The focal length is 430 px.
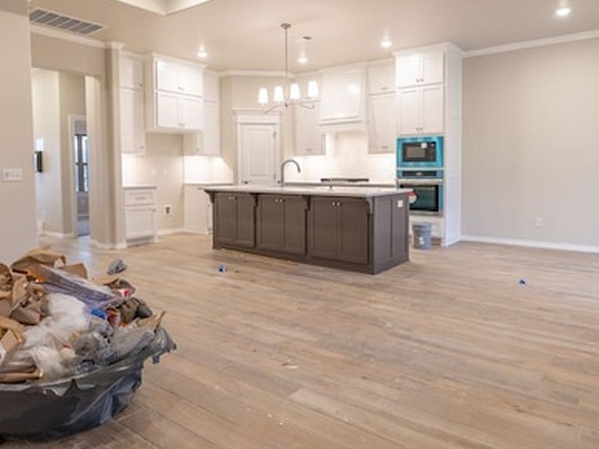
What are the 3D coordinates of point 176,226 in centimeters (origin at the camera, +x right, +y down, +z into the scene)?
(-225, -1, 813)

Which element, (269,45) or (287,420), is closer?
(287,420)

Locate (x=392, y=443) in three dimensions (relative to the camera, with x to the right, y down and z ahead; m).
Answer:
(0.42, 0.95, 1.95)

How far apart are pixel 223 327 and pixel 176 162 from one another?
17.5ft

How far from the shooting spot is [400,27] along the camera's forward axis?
207 inches

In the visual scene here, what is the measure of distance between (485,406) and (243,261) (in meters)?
3.78

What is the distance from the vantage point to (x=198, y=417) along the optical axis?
2.20 metres

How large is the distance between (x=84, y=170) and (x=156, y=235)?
230 centimetres

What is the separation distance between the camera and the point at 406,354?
2805 mm

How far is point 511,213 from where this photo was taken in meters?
6.23

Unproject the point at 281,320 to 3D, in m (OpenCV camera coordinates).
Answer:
(-0.13, 0.74, 3.47)

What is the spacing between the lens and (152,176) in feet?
25.1

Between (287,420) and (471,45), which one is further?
(471,45)

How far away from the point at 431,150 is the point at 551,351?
12.9 ft

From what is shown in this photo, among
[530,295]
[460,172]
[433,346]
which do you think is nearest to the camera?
[433,346]

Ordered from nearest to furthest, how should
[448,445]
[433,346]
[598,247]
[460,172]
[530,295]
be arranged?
[448,445]
[433,346]
[530,295]
[598,247]
[460,172]

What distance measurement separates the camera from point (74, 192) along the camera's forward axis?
8.14 m

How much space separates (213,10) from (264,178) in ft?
12.5

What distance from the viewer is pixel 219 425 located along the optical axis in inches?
84.1

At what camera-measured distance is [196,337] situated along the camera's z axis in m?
3.18

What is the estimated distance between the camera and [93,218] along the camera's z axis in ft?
23.0

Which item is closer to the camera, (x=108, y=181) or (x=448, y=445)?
(x=448, y=445)

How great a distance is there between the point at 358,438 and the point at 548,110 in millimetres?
5592
